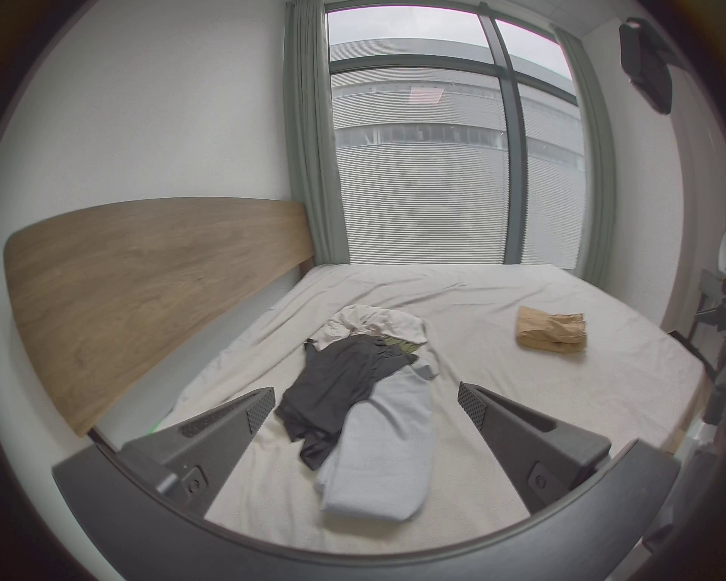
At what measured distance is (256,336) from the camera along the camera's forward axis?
0.600 metres

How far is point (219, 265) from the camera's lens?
0.569 metres

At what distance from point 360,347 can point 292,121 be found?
1.514 m

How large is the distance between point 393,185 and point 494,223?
850mm

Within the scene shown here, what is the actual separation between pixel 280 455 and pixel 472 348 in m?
0.536

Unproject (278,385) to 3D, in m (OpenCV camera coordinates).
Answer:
(-0.202, 0.228, 0.422)

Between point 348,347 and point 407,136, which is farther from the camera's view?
point 407,136

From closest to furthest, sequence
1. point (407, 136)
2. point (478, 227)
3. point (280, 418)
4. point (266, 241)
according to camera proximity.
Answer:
point (280, 418) < point (266, 241) < point (407, 136) < point (478, 227)

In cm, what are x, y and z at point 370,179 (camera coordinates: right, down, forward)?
(6.3, -82.1, 132.4)

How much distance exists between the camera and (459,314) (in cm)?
68.7

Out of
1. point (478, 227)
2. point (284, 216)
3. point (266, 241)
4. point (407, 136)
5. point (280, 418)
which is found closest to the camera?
point (280, 418)

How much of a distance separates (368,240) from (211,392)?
1339 mm

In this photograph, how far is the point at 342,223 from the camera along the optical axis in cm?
134.6

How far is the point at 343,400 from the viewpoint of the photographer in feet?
1.146

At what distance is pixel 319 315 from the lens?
29.31 inches

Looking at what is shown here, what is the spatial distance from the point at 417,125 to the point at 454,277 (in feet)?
3.745

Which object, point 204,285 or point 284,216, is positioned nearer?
point 204,285

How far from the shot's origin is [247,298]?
2.320ft

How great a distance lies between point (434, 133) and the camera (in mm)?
1144

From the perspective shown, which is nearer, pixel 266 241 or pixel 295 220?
pixel 266 241

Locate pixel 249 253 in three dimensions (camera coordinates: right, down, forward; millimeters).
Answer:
(-462, -151, 733)

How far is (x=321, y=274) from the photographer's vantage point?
121.6cm

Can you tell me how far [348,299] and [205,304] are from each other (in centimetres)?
55.0
